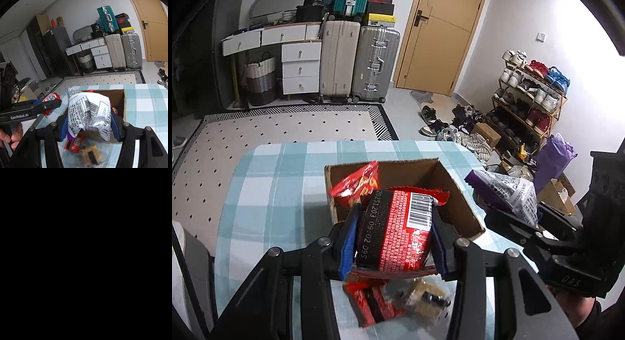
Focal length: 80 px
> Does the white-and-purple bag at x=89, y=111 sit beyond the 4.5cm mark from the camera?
Yep.
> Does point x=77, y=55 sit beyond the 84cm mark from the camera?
Yep.
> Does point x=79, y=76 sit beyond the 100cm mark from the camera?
Yep.
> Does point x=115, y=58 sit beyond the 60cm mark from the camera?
Yep.
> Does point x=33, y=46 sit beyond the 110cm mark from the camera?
Yep.
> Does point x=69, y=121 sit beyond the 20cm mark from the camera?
Nope.
